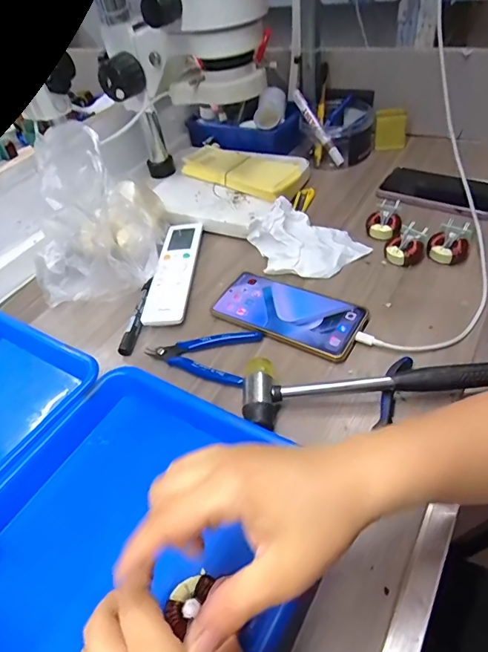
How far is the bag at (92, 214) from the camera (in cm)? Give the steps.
Edge pixels: (81, 122), (81, 300)
True size parallel to the image plane ≈ 21.7 cm
Size in pixels = 300 − 122 = 178 px
Focal length ≈ 420 px
Depth = focal length × true size ÷ size in pixels = 420 × 21.7 ÷ 178 = 51.2 cm
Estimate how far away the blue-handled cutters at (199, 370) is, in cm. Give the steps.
Edge pixels: (145, 351), (263, 337)
True size parallel to the image plane ≈ 12.7 cm
Size in pixels = √((263 − 145)² + (351 − 337)²) = 119 px
Depth = focal length × true size ÷ size in pixels = 420 × 12.7 ÷ 119 = 44.8 cm
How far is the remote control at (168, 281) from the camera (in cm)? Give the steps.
Edge pixels: (183, 224), (160, 327)
True size parallel to the image plane ≈ 13.5 cm
Size in pixels = √((183 − 160)² + (327 − 224)²) = 106 px
Depth = focal length × true size ÷ size in pixels = 420 × 13.5 ÷ 106 = 53.5 cm
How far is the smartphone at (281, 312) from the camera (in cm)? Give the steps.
Edge pixels: (221, 294), (355, 339)
True size parallel to the image plane ≈ 15.7 cm
Size in pixels = √((355 − 221)² + (339 − 294)²) = 141 px
Depth = focal length × true size ÷ size in pixels = 420 × 15.7 ÷ 141 = 46.8 cm
